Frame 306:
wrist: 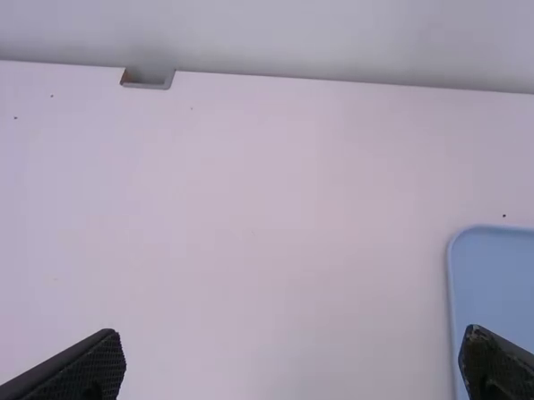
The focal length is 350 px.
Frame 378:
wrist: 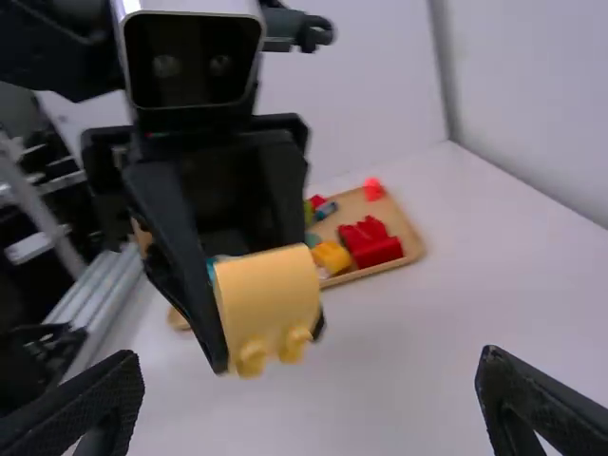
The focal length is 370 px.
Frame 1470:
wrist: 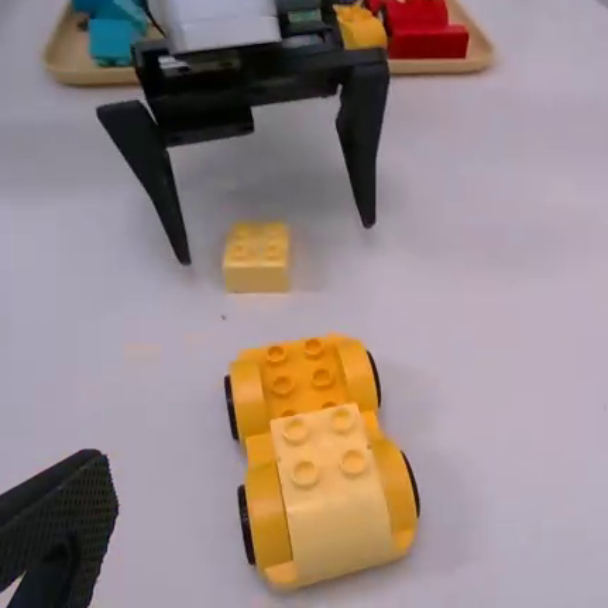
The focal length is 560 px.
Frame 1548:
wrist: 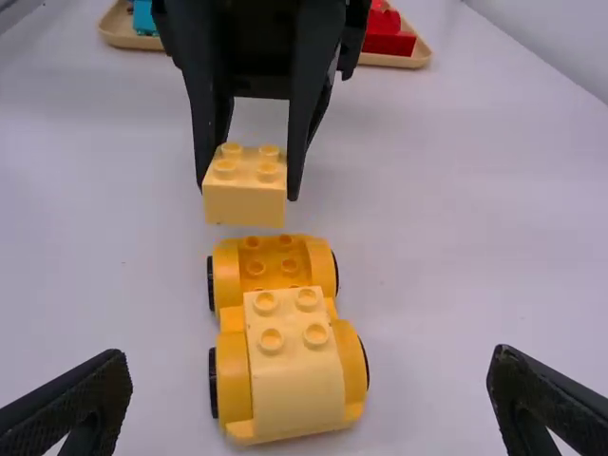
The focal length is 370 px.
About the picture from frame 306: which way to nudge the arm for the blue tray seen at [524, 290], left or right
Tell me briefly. Looks like right.
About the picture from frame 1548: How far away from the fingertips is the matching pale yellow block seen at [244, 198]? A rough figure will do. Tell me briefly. I'd put it at 3 in.
